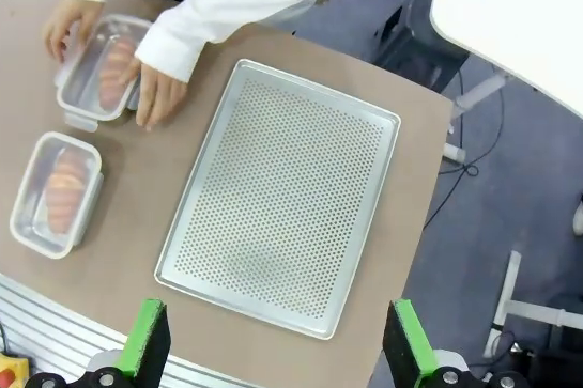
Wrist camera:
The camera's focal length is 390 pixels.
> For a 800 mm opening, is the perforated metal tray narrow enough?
Yes.
